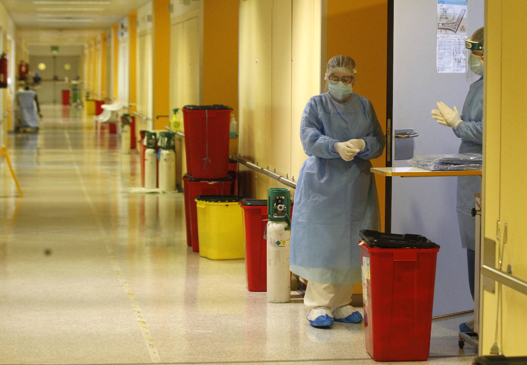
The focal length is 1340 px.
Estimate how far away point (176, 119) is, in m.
18.156
